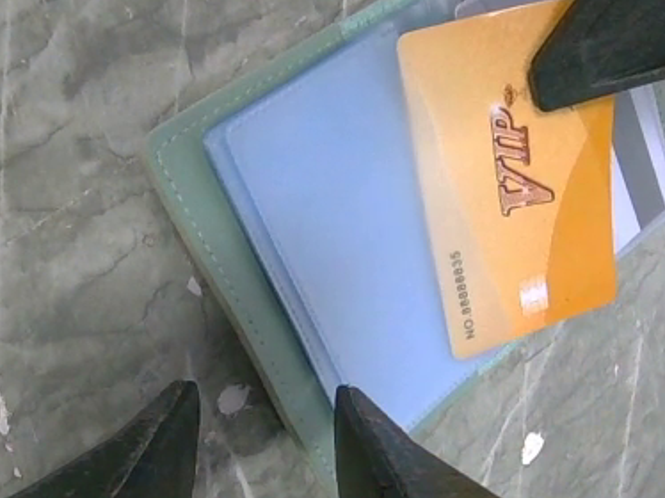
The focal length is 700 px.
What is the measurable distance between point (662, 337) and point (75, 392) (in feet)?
0.661

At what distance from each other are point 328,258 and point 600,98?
7.6 centimetres

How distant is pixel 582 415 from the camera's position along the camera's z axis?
0.232 meters

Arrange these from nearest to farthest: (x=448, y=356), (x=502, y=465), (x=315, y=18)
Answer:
(x=315, y=18) → (x=448, y=356) → (x=502, y=465)

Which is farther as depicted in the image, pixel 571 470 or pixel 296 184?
pixel 571 470

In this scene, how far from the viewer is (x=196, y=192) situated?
145mm

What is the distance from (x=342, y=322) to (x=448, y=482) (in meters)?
0.077

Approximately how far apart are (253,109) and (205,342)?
5.3 centimetres

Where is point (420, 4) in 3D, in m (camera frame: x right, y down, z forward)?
(0.021, -0.058, 0.176)

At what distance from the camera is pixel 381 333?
17.5 centimetres

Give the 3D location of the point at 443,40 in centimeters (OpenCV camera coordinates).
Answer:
(2.6, -4.9, 17.1)

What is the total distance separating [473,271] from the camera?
18.7 centimetres

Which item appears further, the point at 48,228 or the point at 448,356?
the point at 448,356

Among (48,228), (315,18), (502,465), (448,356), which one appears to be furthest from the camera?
(502,465)

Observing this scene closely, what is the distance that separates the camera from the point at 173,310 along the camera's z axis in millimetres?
153

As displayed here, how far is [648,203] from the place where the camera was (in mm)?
221

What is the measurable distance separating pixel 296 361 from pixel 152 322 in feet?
0.118

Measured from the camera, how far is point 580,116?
7.37 inches

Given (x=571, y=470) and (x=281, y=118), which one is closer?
(x=281, y=118)

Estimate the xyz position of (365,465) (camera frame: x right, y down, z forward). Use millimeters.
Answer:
(5, 34, 108)

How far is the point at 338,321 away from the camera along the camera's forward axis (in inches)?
6.61

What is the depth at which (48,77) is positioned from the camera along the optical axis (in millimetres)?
136
